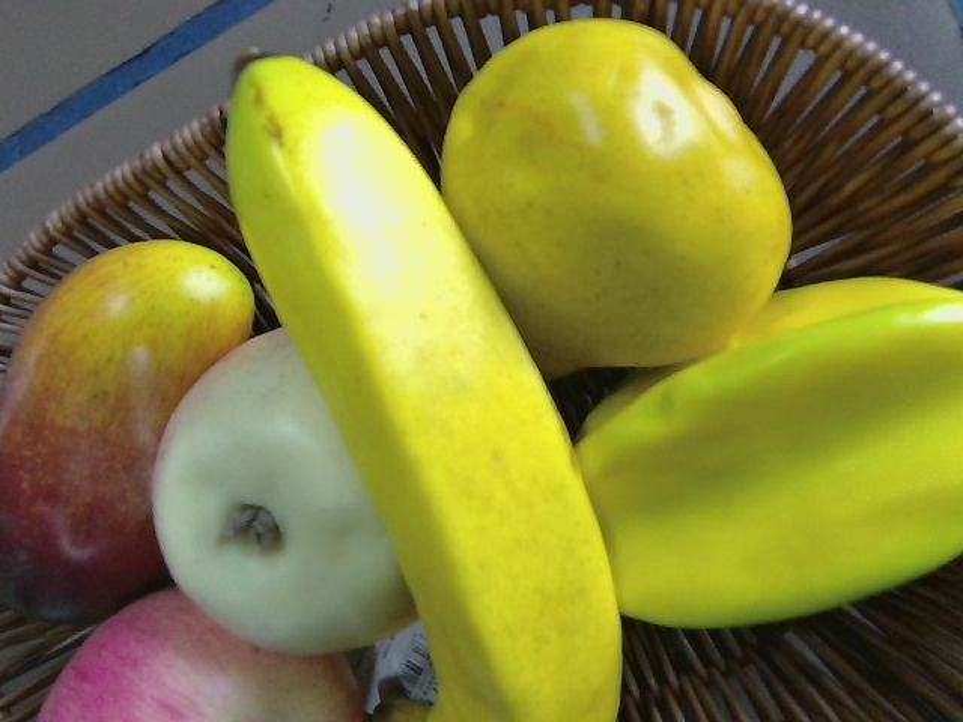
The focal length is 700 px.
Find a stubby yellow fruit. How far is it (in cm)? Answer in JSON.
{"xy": [617, 199], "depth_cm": 12.1}
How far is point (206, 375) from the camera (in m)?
0.17
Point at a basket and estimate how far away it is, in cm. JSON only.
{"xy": [864, 143], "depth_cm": 15.4}
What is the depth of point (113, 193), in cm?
19.0
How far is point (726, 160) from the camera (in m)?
0.12
